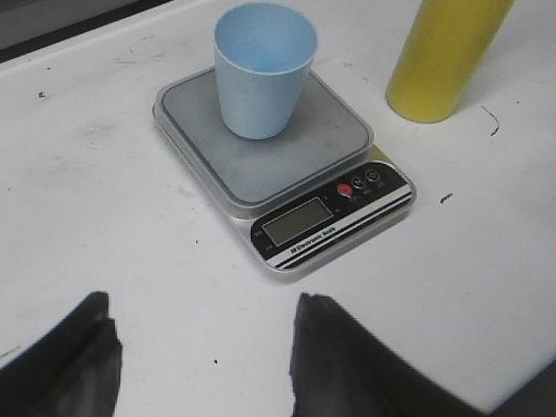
With the bottle located at (468, 0) as the goal, is the required motion of the cup located at (264, 41) to the left or to the right in the image? Right
Which direction, right or left, gets the scale located at (304, 193) over to the bottle located at (468, 0)? Right
Would the gripper, opening to 4 centimetres, be wide enough for the cup located at (264, 41)? (yes/no) No
Looking at the picture, is the scale located at (304, 193) down or up from the cup located at (264, 41)? Just say which. Down
Relative to the photo, should the scale located at (304, 193) be pushed down or up so it arrives at the bottle located at (468, 0)? Up
